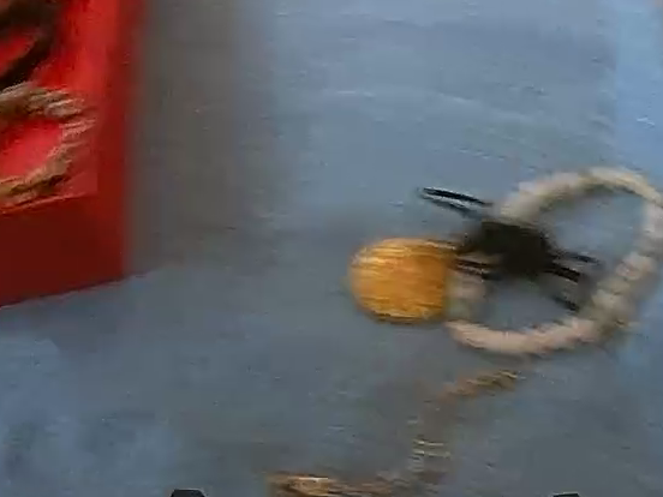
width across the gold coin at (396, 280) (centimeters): 2.6
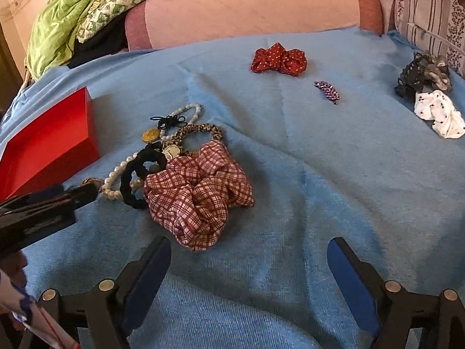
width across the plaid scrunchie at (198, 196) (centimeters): 7.7
